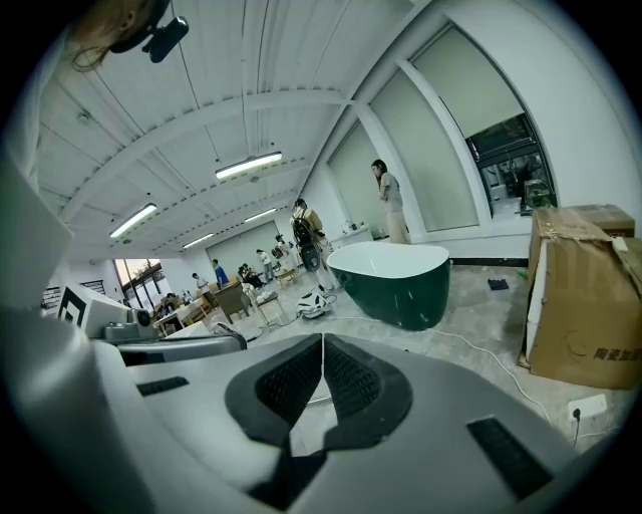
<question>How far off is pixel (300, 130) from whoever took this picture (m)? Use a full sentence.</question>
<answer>The camera sees pixel (300, 130) at a depth of 2.35 m.</answer>
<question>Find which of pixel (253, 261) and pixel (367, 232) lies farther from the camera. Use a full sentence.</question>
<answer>Of pixel (253, 261) and pixel (367, 232), the more distant from the viewpoint is pixel (253, 261).</answer>
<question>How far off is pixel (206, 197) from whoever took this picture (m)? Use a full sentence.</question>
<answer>Pixel (206, 197) appears at a camera distance of 2.78 m.</answer>
